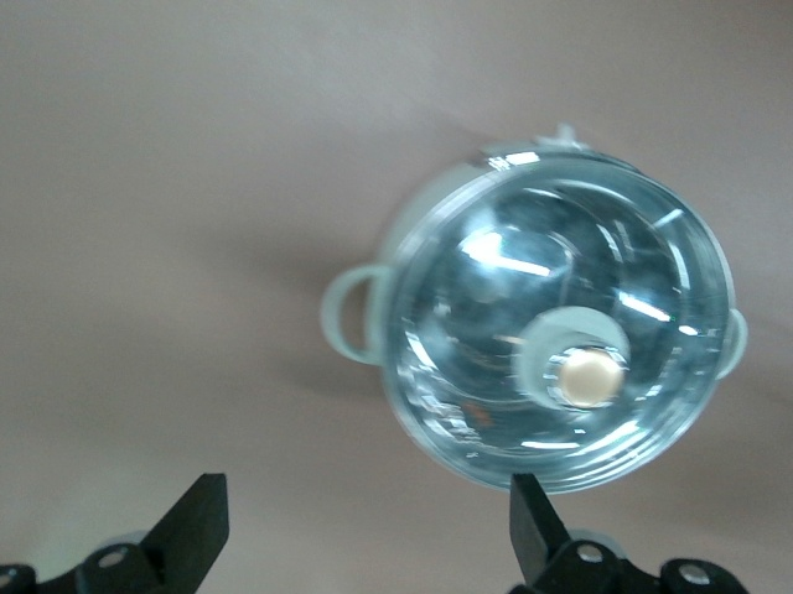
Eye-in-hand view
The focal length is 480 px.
Operator: Is the lid right of the gripper or left of it?
Robot: right
Operator: How far forward, along the gripper's axis, is the lid from the tips of the jaws (cm)? Number only.
Robot: 12.0
Operator: In the wrist-mounted camera's picture, how far above or below the tool's aim does the lid appear (cm)?
Robot: 4.2 up
